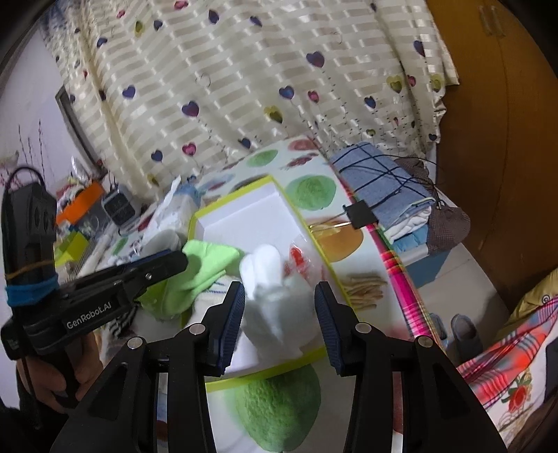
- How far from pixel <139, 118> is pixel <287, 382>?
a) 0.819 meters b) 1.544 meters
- a
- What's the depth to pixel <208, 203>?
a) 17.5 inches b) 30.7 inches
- a
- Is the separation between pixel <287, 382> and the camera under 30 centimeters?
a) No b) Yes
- b
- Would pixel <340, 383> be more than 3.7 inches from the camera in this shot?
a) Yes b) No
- a
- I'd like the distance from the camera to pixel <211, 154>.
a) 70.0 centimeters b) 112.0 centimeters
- a
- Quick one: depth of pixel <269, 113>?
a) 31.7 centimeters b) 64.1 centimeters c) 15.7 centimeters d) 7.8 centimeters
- b
